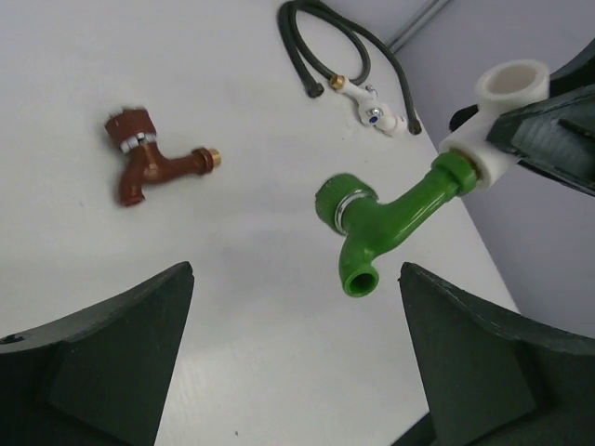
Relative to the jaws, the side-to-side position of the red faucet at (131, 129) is 0.138 meters to the left.
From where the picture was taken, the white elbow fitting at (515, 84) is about 0.188 meters away.
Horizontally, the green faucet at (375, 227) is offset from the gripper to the right.
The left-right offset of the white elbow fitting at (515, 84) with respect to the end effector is 0.114 meters to the right.
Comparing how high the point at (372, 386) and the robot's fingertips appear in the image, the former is lower.
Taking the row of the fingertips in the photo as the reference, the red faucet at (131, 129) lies above it.
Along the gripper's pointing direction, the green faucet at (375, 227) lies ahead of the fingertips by 0.044 meters.
